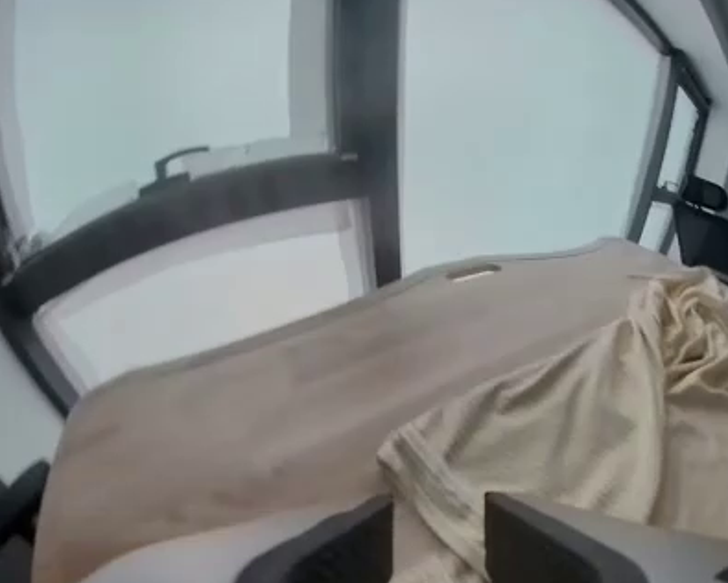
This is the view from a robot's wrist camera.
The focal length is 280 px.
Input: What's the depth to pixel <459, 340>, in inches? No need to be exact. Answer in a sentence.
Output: The distance from the camera to pixel <459, 340> is 12 inches.
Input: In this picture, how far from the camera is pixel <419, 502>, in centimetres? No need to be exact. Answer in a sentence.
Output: The camera is separated from pixel <419, 502> by 15 centimetres.
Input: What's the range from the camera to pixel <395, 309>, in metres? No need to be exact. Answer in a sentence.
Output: From the viewpoint of this photo, pixel <395, 309> is 0.39 metres away.
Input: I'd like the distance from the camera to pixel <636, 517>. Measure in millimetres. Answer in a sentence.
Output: In this image, the depth of pixel <636, 517> is roughly 88 millimetres.
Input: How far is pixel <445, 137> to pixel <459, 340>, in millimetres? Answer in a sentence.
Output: A straight line from pixel <445, 137> to pixel <459, 340> would be 685 millimetres long.
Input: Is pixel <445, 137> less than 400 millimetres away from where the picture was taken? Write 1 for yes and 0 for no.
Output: 0
